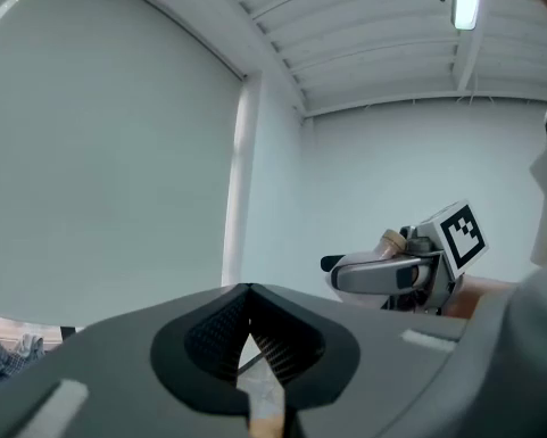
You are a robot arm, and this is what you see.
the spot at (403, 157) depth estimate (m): 1.55
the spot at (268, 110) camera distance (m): 1.30
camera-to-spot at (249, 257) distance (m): 1.14
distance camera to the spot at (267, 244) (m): 1.34
